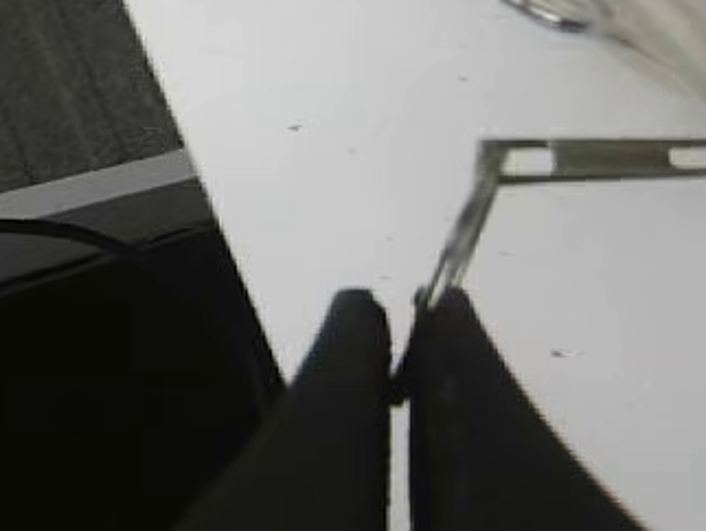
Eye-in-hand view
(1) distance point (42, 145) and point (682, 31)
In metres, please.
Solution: About 1.197 meters
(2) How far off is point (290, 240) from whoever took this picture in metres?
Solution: About 0.268 meters
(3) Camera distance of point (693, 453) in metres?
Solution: About 0.229 meters
